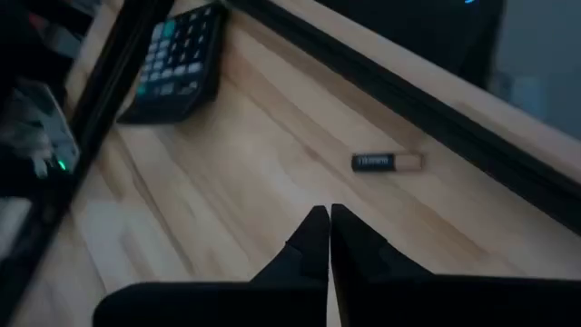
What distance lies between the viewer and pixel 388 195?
214mm

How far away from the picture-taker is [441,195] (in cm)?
19.7

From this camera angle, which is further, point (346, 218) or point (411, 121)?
point (411, 121)

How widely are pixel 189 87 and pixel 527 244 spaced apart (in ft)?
0.984

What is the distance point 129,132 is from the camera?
40.1 centimetres

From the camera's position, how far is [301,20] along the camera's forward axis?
0.823 ft

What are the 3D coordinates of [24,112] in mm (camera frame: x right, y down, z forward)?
(-473, -94, 516)

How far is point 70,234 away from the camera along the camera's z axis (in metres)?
0.458

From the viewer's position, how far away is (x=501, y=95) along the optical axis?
18.6 centimetres

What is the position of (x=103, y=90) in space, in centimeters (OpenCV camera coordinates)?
(-27.2, -10.8, 42.1)

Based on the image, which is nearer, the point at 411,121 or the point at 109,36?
the point at 411,121

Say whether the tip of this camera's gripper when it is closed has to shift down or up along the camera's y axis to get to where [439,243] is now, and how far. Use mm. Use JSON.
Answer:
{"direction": "down", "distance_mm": 33}

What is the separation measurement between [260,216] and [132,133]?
0.792ft

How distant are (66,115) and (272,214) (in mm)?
443

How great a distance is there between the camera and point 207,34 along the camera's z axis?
12.03 inches

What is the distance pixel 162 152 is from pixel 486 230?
0.335 meters

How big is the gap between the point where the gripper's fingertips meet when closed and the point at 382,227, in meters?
0.121

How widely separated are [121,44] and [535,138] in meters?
0.475

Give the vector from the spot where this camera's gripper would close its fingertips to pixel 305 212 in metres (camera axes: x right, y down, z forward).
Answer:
(-0.001, 0.020, 0.139)

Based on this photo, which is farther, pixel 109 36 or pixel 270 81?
pixel 109 36

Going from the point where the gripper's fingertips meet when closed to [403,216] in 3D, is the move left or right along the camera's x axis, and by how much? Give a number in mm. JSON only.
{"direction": "right", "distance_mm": 66}

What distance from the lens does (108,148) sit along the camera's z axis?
1.393ft

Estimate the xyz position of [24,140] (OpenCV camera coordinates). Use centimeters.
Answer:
(-44.0, -4.1, 48.0)

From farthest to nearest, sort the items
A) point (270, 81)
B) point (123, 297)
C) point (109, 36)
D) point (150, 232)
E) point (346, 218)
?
point (109, 36) → point (150, 232) → point (270, 81) → point (346, 218) → point (123, 297)

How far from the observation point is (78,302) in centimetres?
42.4

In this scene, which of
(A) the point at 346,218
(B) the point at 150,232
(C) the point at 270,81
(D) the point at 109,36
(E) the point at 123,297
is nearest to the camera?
(E) the point at 123,297

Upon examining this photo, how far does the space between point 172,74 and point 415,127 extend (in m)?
0.253
